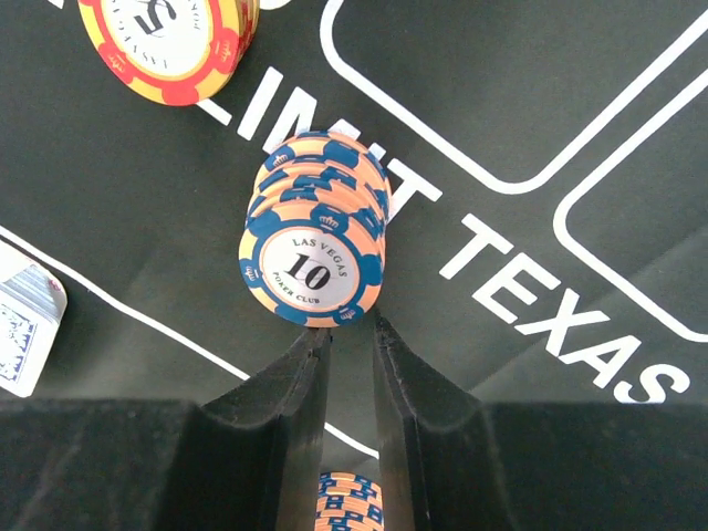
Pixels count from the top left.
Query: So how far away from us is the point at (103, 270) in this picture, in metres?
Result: around 0.166 metres
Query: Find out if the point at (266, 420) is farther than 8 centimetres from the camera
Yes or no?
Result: no
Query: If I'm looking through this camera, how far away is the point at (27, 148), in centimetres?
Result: around 14.3 centimetres
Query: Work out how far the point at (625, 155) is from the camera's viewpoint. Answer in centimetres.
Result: around 10.9 centimetres
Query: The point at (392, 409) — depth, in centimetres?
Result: around 8.3 centimetres
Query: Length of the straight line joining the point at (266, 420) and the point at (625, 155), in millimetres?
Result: around 107 millimetres
